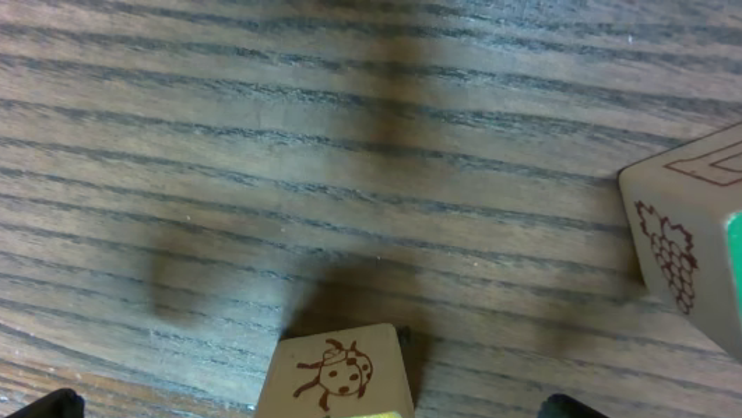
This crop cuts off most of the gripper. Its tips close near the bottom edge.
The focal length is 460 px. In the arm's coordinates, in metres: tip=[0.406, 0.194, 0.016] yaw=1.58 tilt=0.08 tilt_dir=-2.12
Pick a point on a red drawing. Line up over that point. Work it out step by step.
Red drawing: at (345, 364)
Where the gripper would land: (320, 416)
Error right in the picture ≈ 0.005 m
Error up in the picture ≈ 0.010 m
Picture right, in the arm's axes = (cos(yaw), sin(yaw)) = (cos(1.58), sin(1.58)) = (-0.009, 1.000)
Picture up, in the arm's axes = (-sin(yaw), cos(yaw)) = (-1.000, -0.009)
Move = error right × picture right + error up × picture up = 0.005 × (-0.009, 1.000) + 0.010 × (-1.000, -0.009) = (-0.010, 0.005) m
Goal = tip + move = (0.406, 0.194) + (-0.010, 0.005) = (0.396, 0.199) m
Length of the move = √((-0.010)² + 0.005²) = 0.011 m
Lined up already (within 0.02 m)? 0.011 < 0.02, so yes
